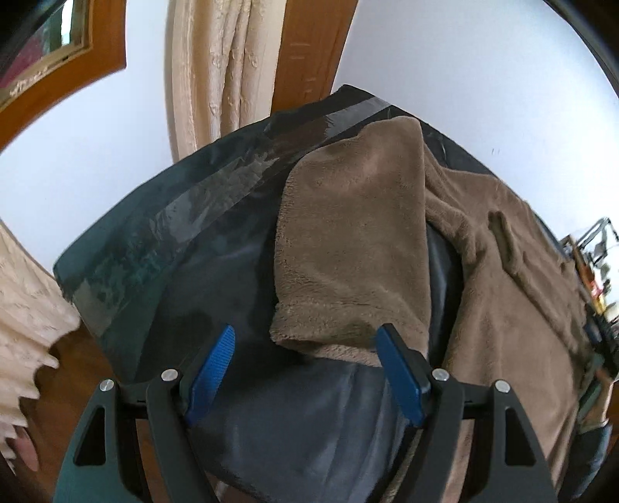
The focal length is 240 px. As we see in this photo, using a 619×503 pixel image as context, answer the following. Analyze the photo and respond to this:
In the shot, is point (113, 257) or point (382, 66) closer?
point (113, 257)

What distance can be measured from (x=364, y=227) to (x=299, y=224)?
0.052m

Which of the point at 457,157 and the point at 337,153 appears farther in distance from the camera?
the point at 457,157

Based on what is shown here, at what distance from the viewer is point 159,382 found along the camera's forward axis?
0.061m

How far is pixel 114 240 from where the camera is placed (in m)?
0.149

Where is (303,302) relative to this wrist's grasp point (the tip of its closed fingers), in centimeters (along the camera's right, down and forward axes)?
(-0.1, -1.0, 0.6)

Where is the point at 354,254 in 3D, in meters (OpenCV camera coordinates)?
(0.034, -0.005, 0.167)

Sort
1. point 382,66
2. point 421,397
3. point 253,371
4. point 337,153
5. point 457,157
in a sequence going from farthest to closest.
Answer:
point 382,66, point 457,157, point 337,153, point 253,371, point 421,397

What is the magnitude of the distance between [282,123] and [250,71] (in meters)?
0.491

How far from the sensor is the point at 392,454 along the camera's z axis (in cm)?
11.1

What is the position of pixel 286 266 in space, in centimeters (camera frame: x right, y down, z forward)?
(-1.3, 0.4, 15.3)

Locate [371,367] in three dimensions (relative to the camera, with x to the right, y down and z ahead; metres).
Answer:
(0.043, 0.071, 0.141)

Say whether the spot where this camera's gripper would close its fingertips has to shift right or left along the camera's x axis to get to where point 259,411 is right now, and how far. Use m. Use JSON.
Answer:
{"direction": "left", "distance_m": 0.027}

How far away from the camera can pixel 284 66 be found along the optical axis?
911 millimetres

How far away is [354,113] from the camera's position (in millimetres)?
341

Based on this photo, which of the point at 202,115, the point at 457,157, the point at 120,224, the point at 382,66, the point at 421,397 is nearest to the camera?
the point at 421,397

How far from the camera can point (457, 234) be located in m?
0.221

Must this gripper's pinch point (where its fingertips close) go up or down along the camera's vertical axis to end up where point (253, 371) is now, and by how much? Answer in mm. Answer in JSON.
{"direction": "down", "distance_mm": 32}

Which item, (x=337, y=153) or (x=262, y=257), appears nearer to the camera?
(x=262, y=257)

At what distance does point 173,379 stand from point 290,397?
0.083 meters

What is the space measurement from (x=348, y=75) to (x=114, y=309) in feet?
6.156

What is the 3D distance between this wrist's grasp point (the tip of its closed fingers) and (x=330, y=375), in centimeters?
4.1

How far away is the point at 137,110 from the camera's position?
47.2 cm

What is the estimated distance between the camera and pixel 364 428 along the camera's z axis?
0.393 ft

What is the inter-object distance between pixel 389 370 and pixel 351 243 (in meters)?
0.102

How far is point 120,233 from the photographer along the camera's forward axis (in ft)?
0.502

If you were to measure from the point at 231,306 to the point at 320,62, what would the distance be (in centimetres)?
159.0
